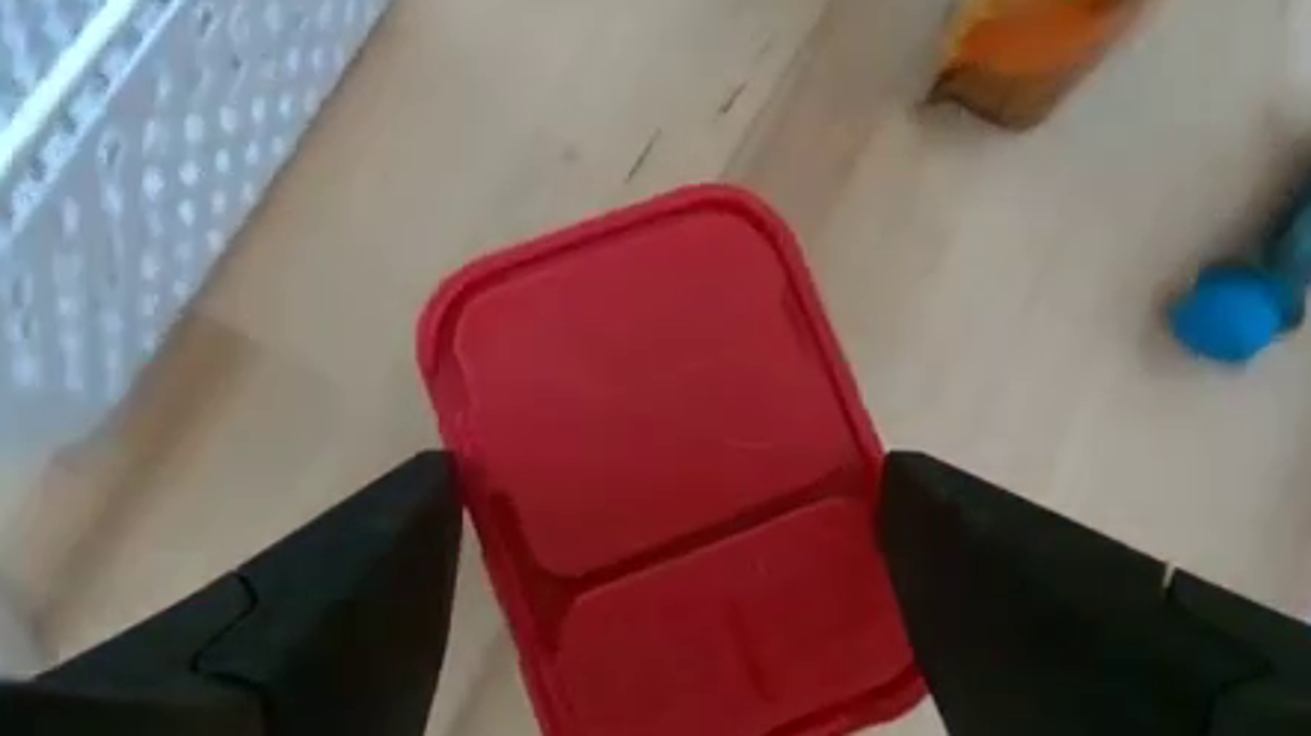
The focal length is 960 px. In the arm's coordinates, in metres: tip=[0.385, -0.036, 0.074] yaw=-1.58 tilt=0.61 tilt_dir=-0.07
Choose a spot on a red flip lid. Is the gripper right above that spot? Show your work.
Red flip lid: pixel (671, 491)
Spot straight below the gripper: (678, 502)
Error right in the image ≈ -0.001 m
Error up in the image ≈ 0.001 m
Image right, in the arm's axes = (cos(yaw), sin(yaw)) = (cos(-1.58), sin(-1.58)) = (-0.009, -1.000)
Image up, in the arm's axes = (-sin(yaw), cos(yaw)) = (1.000, -0.009)
Move = error right · image right + error up · image up = -0.001 · (-0.009, -1.000) + 0.001 · (1.000, -0.009) = (0.001, 0.001) m
Goal = tip + move = (0.385, -0.036) + (0.001, 0.001) = (0.386, -0.035) m
Distance to move = √(0.001² + 0.001²) = 0.001 m
Lined up (within 0.02 m)? 0.001 < 0.02, so yes
